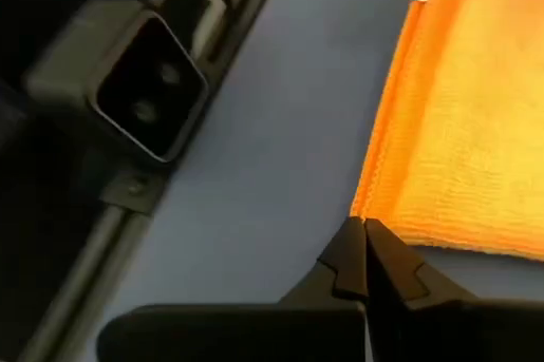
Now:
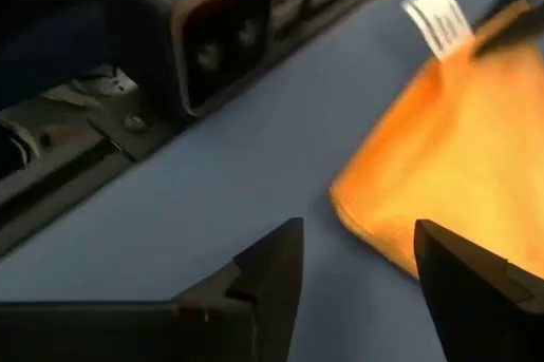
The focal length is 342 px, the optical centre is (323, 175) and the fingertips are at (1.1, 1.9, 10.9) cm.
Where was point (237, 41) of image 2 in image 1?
[165, 84]
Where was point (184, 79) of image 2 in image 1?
[135, 139]
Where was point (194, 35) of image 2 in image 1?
[117, 102]
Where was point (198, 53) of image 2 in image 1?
[134, 111]
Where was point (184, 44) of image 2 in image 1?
[109, 116]
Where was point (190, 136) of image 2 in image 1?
[182, 179]
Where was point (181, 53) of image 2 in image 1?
[114, 122]
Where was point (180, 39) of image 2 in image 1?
[104, 113]
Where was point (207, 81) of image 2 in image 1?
[161, 131]
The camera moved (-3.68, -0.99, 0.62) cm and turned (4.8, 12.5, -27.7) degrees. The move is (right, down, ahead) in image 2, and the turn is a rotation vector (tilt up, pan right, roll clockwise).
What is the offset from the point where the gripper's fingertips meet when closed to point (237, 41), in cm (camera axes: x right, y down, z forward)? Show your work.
Match in image 1: (165, 84)
Lens distortion: small
Corrected for the turn = (165, 84) rotated by (-4.8, -12.5, 27.7) degrees = (135, 18)
Parallax in x = 135 − 237 = -102 px
Pixels from centre = 135 − 323 = -188 px
Depth = (focal length × move right − pixels from centre × move ahead) ÷ parallax = (342 × (-3.68) − (-188) × 0.62) ÷ (-102) = (-1258.56 − (-116.56)) ÷ (-102) = -1142 ÷ (-102) = 11.2 cm
Right of the camera = (x − centre x) × depth ÷ focal length = (237 − 323) × 11.2 ÷ 342 = -2.8 cm
Down from the camera = (y − centre y) × depth ÷ focal length = (41 − 175) × 11.2 ÷ 342 = -4.4 cm
From the fingertips = (right, down, depth) − fingertips = (-2.8, -4.4, 11.2) − (1.1, 1.9, 10.9) = (-3.9, -6.3, 0.3) cm
Is that point where the fingertips would close? no
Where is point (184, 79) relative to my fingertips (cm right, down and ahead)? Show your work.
Match in image 1: (135, 139)
Lens distortion: small
Corrected for the turn = (135, 139) rotated by (-4.8, -12.5, 27.7) degrees = (70, 50)
Parallax in x = 70 − 184 = -114 px
Pixels from centre = 70 − 323 = -253 px
Depth = (focal length × move right − pixels from centre × move ahead) ÷ parallax = (342 × (-3.68) − (-253) × 0.62) ÷ (-114) = (-1258.56 − (-156.86)) ÷ (-114) = -1101.7 ÷ (-114) = 9.7 cm
Right of the camera = (x − centre x) × depth ÷ focal length = (184 − 323) × 9.7 ÷ 342 = -3.9 cm
Down from the camera = (y − centre y) × depth ÷ focal length = (79 − 175) × 9.7 ÷ 342 = -2.7 cm
From the fingertips = (right, down, depth) − fingertips = (-3.9, -2.7, 9.7) − (1.1, 1.9, 10.9) = (-5.0, -4.6, -1.2) cm
Is that point where the fingertips would close? no
